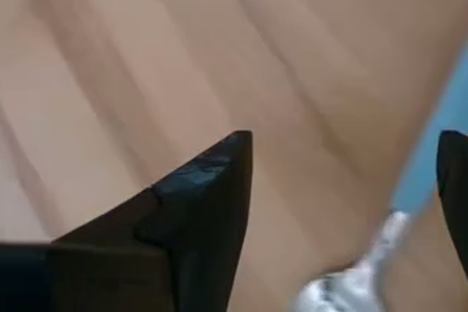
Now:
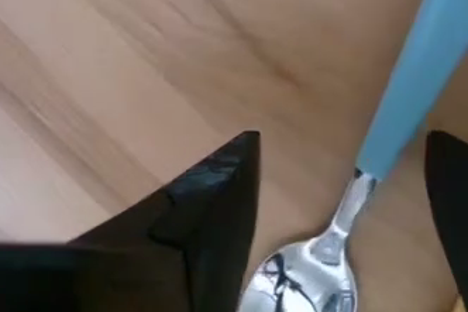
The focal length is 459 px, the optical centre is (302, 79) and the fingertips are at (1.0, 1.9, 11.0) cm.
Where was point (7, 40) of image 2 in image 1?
[126, 81]
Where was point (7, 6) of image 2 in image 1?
[134, 55]
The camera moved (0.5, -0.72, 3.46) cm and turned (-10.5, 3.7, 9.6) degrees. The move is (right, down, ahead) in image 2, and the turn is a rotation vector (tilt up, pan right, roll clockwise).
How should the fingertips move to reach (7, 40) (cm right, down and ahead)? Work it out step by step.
In image 1: (126, 81)
Lens distortion: small
Corrected for the turn = (126, 81) rotated by (10.5, -3.7, -9.6) degrees = (85, 29)
Parallax in x = 85 - 7 = 78 px
Pixels from centre = 85 - 302 = -217 px
Depth = (focal length * move right - pixels from centre * move ahead) / parallax = (459 * 0.5 - (-217) * 3.46) / 78 = (229.5 - (-750.82)) / 78 = 980.32 / 78 = 12.6 cm
Right of the camera = (x - centre x) * depth / focal length = (7 - 302) * 12.6 / 459 = -8.1 cm
Down from the camera = (y - centre y) * depth / focal length = (40 - 79) * 12.6 / 459 = -1.1 cm
From the fingertips = (right, down, depth) - fingertips = (-8.1, -1.1, 12.6) - (1.0, 1.9, 11.0) = (-9.1, -3.0, 1.6) cm
Is that point where the fingertips would close? no
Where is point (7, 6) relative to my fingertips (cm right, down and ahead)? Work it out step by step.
In image 1: (134, 55)
Lens distortion: small
Corrected for the turn = (134, 55) rotated by (10.5, -3.7, -9.6) degrees = (87, 0)
Parallax in x = 87 - 7 = 80 px
Pixels from centre = 87 - 302 = -215 px
Depth = (focal length * move right - pixels from centre * move ahead) / parallax = (459 * 0.5 - (-215) * 3.46) / 80 = (229.5 - (-743.9)) / 80 = 973.4 / 80 = 12.2 cm
Right of the camera = (x - centre x) * depth / focal length = (7 - 302) * 12.2 / 459 = -7.8 cm
Down from the camera = (y - centre y) * depth / focal length = (6 - 79) * 12.2 / 459 = -1.9 cm
From the fingertips = (right, down, depth) - fingertips = (-7.8, -1.9, 12.2) - (1.0, 1.9, 11.0) = (-8.8, -3.8, 1.2) cm
Is that point where the fingertips would close? no
